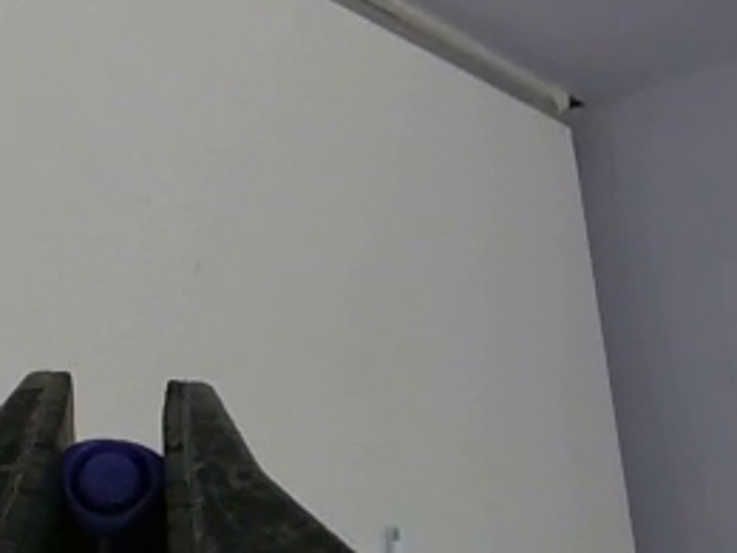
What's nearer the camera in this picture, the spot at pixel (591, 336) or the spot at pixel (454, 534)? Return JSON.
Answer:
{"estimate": "spot at pixel (454, 534)"}
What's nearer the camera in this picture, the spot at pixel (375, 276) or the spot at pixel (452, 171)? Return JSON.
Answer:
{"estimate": "spot at pixel (375, 276)"}
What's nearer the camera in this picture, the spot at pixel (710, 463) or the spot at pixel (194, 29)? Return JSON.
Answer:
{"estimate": "spot at pixel (194, 29)"}
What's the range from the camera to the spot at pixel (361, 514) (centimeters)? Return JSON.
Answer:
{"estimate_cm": 59.1}
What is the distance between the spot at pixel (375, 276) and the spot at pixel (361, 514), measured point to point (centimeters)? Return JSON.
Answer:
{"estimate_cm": 14.1}
